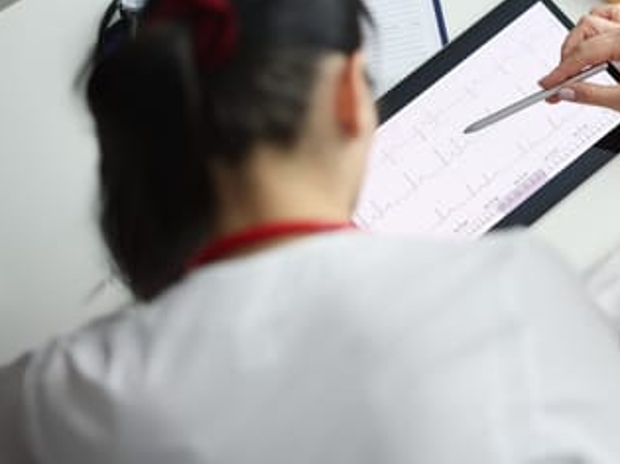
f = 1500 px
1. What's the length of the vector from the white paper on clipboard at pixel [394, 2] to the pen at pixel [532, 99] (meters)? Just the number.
0.19
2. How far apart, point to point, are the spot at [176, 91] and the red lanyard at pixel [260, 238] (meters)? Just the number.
0.14
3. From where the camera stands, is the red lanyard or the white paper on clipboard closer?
red lanyard
